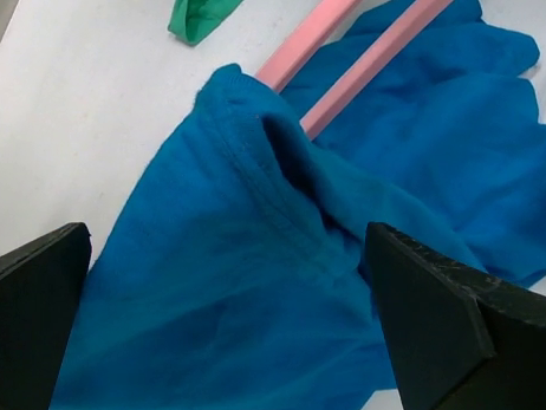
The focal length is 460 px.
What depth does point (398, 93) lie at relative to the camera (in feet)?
1.065

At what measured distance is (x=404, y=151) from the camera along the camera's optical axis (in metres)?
0.325

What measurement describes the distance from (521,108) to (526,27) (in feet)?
0.222

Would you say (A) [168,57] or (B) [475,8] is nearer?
(B) [475,8]

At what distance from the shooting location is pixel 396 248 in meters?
0.126

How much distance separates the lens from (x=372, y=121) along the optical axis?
1.082 ft

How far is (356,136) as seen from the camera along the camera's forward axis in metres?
0.334

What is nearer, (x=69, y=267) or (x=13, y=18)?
(x=69, y=267)

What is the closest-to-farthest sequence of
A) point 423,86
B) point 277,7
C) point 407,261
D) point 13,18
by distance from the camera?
point 407,261 < point 423,86 < point 277,7 < point 13,18

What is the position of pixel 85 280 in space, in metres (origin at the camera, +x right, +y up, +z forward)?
(-0.057, -0.023, 0.137)

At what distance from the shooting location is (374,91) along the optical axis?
0.328m

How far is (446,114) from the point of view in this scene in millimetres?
318

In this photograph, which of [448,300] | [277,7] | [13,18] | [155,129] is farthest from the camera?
[13,18]

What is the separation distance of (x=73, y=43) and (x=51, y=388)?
0.488 metres

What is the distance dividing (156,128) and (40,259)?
0.349 meters

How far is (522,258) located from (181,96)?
1.034 feet

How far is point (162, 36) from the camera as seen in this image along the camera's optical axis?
0.462 meters

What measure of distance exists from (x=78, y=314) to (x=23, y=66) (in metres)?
0.519

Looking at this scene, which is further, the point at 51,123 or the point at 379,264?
the point at 51,123

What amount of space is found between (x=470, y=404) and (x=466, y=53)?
0.930ft

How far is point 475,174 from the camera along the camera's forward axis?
1.034 feet

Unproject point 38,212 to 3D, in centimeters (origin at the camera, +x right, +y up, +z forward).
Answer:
(-25.9, -0.8, 49.3)

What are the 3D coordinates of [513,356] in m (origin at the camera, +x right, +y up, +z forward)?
(0.037, -0.023, 0.073)
